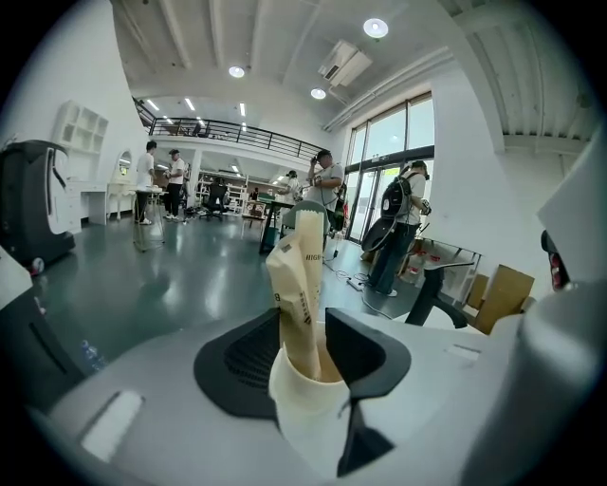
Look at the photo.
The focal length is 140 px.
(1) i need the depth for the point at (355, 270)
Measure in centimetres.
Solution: About 204.9 cm.
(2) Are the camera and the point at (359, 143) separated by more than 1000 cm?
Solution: No.
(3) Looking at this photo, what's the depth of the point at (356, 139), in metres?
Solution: About 4.714 m.
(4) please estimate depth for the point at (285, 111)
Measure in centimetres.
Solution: About 489.1 cm.
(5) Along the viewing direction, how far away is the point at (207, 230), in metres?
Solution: About 2.575 m.
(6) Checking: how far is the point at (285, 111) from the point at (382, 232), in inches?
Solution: About 259.3 in.
